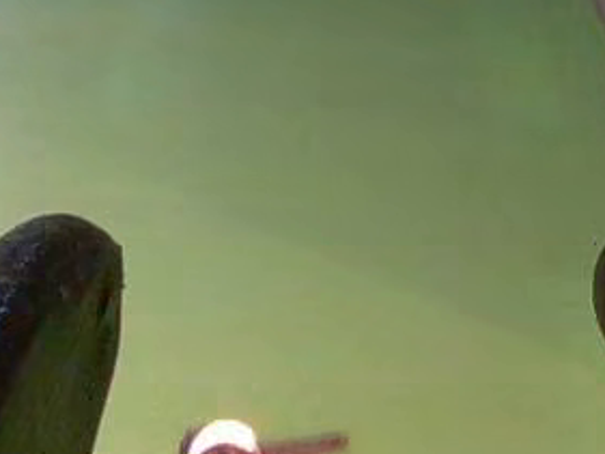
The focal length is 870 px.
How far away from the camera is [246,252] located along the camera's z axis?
0.318 m

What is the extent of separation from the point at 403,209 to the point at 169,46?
14.6 cm

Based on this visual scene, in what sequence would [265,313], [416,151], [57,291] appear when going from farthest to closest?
[416,151]
[265,313]
[57,291]

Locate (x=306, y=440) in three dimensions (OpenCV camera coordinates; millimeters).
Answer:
(2, 65, 267)

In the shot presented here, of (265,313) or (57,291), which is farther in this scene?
(265,313)

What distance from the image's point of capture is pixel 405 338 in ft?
0.964

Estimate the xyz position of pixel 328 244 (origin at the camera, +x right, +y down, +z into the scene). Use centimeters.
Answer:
(1.0, 0.7, 32.3)

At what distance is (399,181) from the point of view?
1.147ft

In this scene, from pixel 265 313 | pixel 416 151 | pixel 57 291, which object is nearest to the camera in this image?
pixel 57 291

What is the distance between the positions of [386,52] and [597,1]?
0.139 metres

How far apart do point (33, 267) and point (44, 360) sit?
0.011 m

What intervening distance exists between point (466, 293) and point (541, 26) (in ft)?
0.621

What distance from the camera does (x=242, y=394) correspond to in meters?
0.276

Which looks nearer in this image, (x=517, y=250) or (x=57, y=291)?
(x=57, y=291)

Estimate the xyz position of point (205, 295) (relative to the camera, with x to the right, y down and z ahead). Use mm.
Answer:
(-33, 24, 303)

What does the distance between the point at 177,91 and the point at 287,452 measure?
18.2 centimetres

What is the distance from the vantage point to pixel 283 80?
393mm

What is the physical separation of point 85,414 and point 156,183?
0.256 metres

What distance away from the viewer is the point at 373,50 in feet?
1.355

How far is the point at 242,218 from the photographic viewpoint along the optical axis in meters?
0.331

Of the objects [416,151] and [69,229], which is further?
[416,151]

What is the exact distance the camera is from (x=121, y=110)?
37.2 centimetres

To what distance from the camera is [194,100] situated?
37.9 cm
